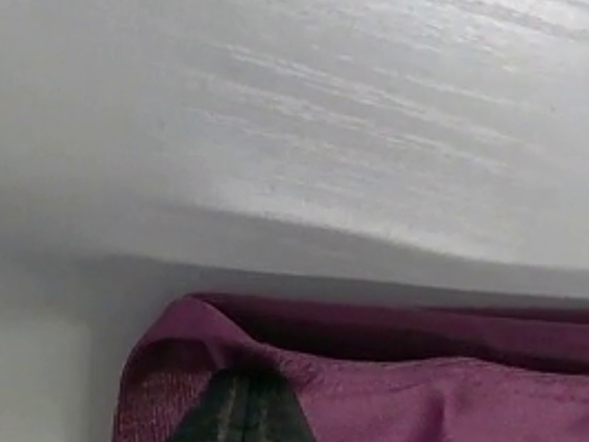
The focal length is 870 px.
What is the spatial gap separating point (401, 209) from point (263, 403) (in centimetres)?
5.9

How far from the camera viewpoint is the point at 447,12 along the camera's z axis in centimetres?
15.5

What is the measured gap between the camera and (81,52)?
14.0cm

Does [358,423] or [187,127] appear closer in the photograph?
[187,127]

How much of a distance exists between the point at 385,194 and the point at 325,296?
23 millimetres

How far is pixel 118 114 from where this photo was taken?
0.479 feet

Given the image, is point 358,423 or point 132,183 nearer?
point 132,183

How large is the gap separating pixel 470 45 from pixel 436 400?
0.072 m

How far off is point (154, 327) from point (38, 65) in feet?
0.168

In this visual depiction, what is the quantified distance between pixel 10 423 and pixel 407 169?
0.293 ft

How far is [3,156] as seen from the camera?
5.63 inches

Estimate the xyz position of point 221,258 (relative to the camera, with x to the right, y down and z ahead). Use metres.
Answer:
(-0.014, 0.007, 0.161)

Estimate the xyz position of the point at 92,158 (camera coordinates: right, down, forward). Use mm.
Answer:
(-34, -10, 147)

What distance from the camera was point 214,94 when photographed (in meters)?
0.149

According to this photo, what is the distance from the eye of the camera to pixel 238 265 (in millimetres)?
163

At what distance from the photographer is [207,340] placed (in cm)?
15.9

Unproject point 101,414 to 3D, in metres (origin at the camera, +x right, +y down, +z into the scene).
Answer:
(-0.038, 0.038, 0.167)

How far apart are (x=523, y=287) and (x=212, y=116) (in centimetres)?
7.8

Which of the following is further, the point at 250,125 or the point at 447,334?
the point at 447,334

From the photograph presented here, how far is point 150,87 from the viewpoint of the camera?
0.146 meters

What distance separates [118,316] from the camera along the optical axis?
16.0 cm
